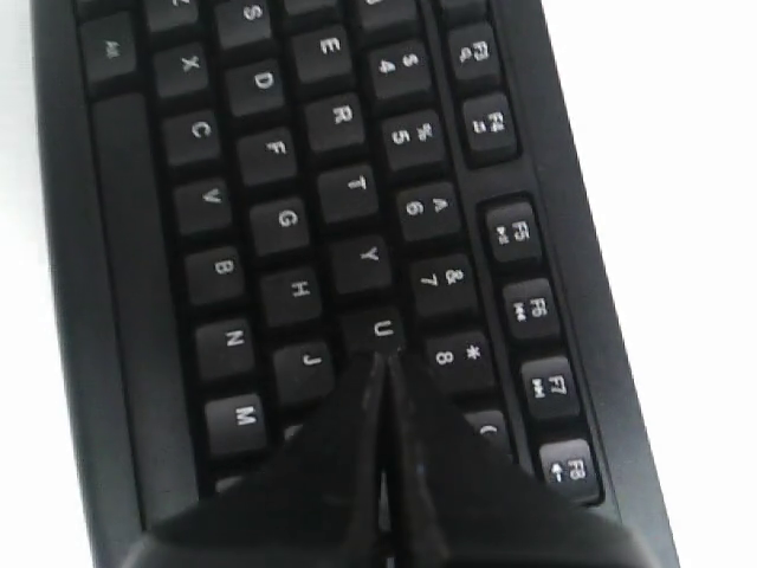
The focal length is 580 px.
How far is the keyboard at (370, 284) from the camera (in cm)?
15.2
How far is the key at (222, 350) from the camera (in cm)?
15.3
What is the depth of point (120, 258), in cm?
15.5
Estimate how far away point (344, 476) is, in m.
0.070
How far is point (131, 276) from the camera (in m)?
0.153
